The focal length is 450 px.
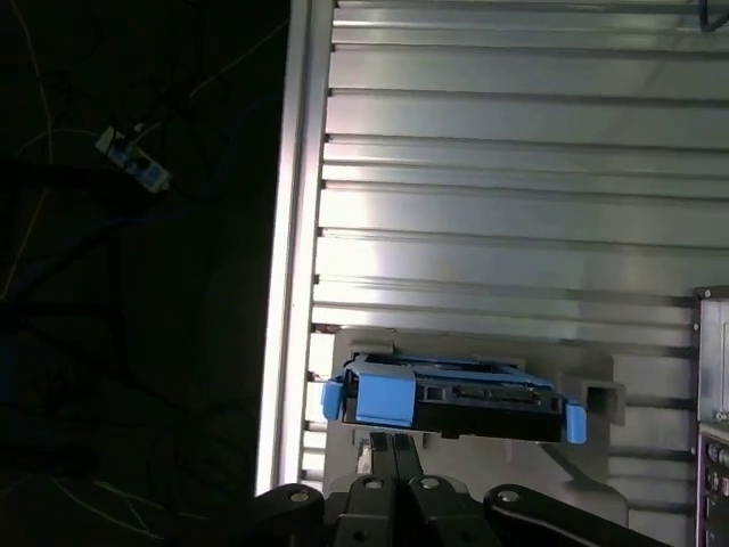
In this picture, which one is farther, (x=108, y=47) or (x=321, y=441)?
(x=108, y=47)

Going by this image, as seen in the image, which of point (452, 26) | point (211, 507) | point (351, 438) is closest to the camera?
point (351, 438)

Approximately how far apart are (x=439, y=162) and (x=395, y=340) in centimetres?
15.0

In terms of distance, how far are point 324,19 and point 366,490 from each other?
0.391 meters

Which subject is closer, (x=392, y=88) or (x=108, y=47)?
(x=392, y=88)

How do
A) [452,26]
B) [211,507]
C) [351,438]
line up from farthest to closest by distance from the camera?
1. [211,507]
2. [452,26]
3. [351,438]

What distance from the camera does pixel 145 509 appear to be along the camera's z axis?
3.958 feet

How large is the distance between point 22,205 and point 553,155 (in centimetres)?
142.8

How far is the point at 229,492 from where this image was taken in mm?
1195

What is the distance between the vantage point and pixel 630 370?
350mm

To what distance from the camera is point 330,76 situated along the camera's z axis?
15.00 inches

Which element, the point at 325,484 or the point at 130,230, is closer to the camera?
the point at 325,484

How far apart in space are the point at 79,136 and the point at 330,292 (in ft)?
4.090

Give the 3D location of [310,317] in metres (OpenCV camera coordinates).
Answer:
(-0.045, 0.031, 0.371)

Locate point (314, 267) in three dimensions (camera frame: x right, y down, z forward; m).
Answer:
(-0.041, -0.010, 0.376)

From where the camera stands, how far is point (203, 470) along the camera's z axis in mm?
1199

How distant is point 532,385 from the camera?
22.3cm

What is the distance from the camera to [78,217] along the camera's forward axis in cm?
124.0

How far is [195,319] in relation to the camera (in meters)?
1.215

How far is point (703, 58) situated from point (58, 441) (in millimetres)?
1538

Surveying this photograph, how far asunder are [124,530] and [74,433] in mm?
297

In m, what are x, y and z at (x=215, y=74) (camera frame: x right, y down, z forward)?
(-0.417, -0.574, 1.254)

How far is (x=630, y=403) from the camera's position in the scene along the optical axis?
0.349m
